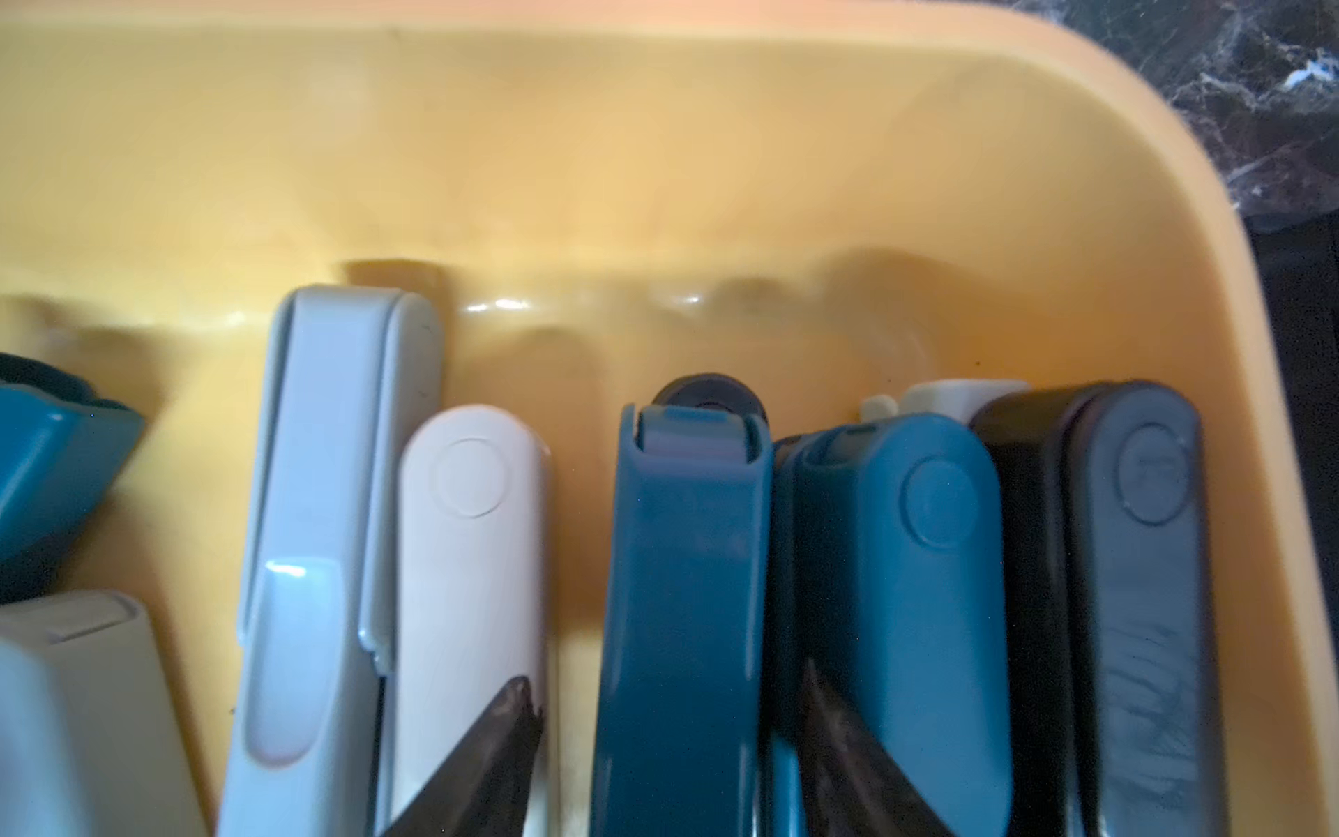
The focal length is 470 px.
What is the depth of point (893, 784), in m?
0.065
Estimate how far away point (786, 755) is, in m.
0.087
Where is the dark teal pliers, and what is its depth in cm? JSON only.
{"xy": [681, 578], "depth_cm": 7.9}
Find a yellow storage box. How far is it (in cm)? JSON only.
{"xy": [651, 144], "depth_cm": 8.9}
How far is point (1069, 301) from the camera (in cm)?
10.3
